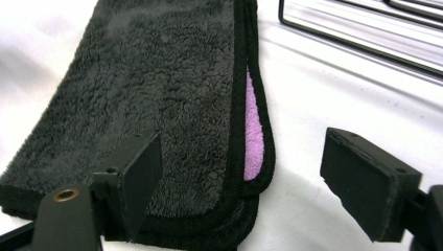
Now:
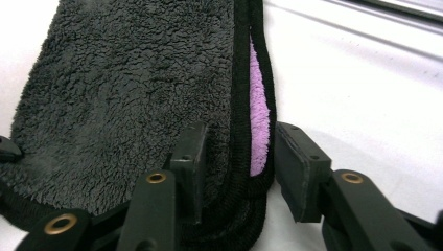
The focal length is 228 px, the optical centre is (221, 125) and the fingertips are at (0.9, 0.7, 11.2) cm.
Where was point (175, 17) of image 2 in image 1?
[184, 47]
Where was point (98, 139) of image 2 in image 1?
[116, 146]
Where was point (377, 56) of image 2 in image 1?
[351, 87]
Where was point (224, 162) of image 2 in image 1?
[222, 169]
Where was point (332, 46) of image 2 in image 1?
[315, 76]
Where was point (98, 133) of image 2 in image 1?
[116, 141]
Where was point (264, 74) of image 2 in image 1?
[258, 97]
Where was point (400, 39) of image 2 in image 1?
[369, 73]
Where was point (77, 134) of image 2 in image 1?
[98, 141]
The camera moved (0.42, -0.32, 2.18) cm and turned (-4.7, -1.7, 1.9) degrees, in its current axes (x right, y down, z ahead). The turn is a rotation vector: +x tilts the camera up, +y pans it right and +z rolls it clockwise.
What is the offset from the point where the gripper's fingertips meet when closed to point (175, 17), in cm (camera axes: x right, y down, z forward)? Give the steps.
Match in image 1: (184, 47)
Lens distortion: small
With the camera's turn undone = (184, 47) rotated by (4.7, 1.7, -1.9) degrees = (187, 27)
Disparity in x = 187 - 175 = 12 px
Pixels from centre = 187 - 221 = -34 px
Depth = (focal length · move right - pixels from centre · move ahead) / disparity = (228 · 0.42 - (-34) · 2.18) / 12 = (95.76 - (-74.12)) / 12 = 169.88 / 12 = 14.2 cm
Right of the camera = (x - centre x) · depth / focal length = (175 - 221) · 14.2 / 228 = -2.9 cm
Down from the camera = (y - centre y) · depth / focal length = (17 - 125) · 14.2 / 228 = -6.7 cm
Offset = (right, down, depth) - fingertips = (-2.9, -6.7, 14.2) - (0.9, 0.7, 11.2) = (-3.8, -7.4, 3.0) cm
Between the fingers? no
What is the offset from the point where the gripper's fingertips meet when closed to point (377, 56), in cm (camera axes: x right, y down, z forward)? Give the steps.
Match in image 1: (351, 87)
Lens distortion: small, but the point shifts too little to triangulate reliably
Estimated depth ≈ 13.0 cm
Right of the camera = (x - centre x) · depth / focal length = (377 - 221) · 13.0 / 228 = 8.9 cm
Down from the camera = (y - centre y) · depth / focal length = (56 - 125) · 13.0 / 228 = -3.9 cm
Offset = (right, down, depth) - fingertips = (8.9, -3.9, 13.0) - (0.9, 0.7, 11.2) = (8.0, -4.6, 1.8) cm
Between the fingers? no
